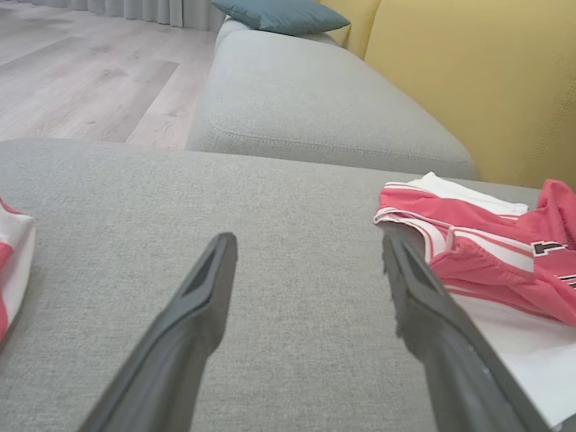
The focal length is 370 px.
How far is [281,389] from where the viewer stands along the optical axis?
207mm

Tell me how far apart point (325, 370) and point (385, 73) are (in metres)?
1.302

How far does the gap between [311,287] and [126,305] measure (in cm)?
12.3

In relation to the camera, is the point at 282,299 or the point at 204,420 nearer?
the point at 204,420

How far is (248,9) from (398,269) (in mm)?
1741

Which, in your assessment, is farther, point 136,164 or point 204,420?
point 136,164

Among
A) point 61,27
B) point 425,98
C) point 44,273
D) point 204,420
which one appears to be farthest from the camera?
point 61,27

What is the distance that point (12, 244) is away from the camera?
0.215 meters

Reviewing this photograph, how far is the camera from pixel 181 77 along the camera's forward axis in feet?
6.539

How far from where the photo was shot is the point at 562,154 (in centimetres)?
63.6

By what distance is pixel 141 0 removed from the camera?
3.227 m

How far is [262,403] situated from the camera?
0.657 feet

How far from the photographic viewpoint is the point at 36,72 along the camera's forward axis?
5.569ft

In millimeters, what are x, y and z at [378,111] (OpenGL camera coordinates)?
(187, 215, -753)

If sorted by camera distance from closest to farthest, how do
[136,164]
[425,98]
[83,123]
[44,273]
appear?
1. [44,273]
2. [136,164]
3. [425,98]
4. [83,123]

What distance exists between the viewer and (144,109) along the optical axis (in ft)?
5.016

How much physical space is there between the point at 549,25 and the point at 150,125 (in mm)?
1245

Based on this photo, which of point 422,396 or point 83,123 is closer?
point 422,396

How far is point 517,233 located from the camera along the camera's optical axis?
334 mm

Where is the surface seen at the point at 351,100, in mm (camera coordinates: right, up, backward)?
(136, 244, -775)

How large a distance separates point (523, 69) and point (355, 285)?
2.131 feet

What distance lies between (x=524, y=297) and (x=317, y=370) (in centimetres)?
16.7

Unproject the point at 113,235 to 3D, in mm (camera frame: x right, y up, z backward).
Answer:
(-134, -15, -291)
